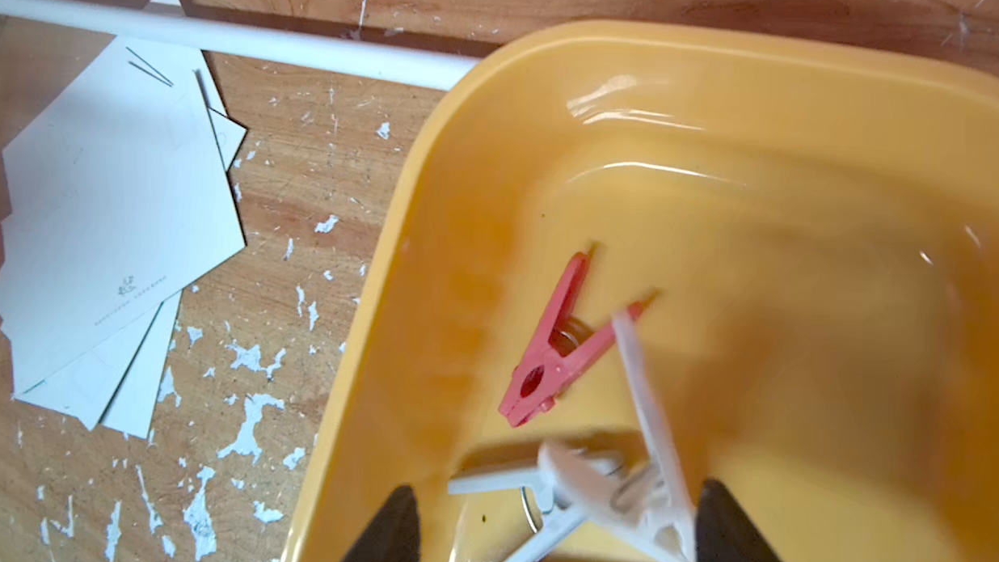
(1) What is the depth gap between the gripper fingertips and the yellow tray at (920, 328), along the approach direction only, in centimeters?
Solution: 6.3 cm
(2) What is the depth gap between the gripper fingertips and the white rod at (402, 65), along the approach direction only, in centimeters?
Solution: 14.8 cm
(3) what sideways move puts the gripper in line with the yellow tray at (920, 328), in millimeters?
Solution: right: 102 mm
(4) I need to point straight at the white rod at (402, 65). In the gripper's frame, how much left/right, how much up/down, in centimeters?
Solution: left: 6.3 cm, up: 3.8 cm
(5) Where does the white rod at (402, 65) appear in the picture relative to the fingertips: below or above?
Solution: above
